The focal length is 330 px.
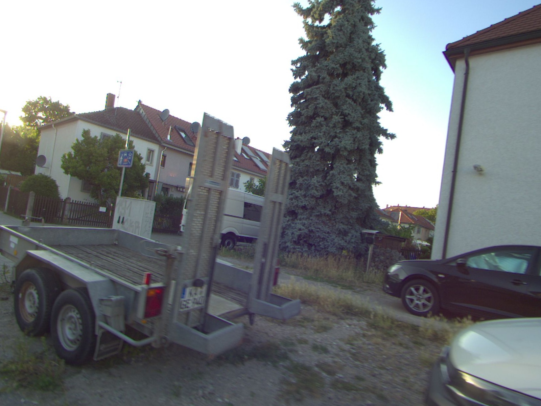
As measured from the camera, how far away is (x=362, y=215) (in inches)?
449

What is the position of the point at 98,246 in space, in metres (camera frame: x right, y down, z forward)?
(-2.81, 0.68, 5.33)

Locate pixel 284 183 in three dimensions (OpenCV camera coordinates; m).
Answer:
(0.17, -0.22, 4.06)

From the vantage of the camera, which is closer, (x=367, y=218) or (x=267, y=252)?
(x=267, y=252)

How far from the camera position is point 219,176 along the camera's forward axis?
2.93 metres

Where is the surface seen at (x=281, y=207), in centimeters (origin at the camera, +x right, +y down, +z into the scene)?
(13, 6, 406)

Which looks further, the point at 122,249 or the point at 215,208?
the point at 122,249

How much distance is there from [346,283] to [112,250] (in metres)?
5.77

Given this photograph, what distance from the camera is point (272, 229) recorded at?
393 centimetres

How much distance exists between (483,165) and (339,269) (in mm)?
4489

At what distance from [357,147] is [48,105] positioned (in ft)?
176

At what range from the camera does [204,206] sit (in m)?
2.81

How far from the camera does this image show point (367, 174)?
1115 centimetres

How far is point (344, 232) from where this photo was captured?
10959 mm

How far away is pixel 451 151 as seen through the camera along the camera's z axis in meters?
8.67

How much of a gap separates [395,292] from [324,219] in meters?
4.94

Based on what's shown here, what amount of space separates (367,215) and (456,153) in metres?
3.65

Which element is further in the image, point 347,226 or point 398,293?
point 347,226

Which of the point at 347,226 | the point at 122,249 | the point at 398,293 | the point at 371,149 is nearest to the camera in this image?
the point at 122,249

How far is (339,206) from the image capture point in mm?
11083

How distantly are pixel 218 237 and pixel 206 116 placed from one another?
1.00 meters

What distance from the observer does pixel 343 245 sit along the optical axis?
10224 mm

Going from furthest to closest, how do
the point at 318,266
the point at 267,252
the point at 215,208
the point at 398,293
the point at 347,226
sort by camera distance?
the point at 347,226, the point at 318,266, the point at 398,293, the point at 267,252, the point at 215,208
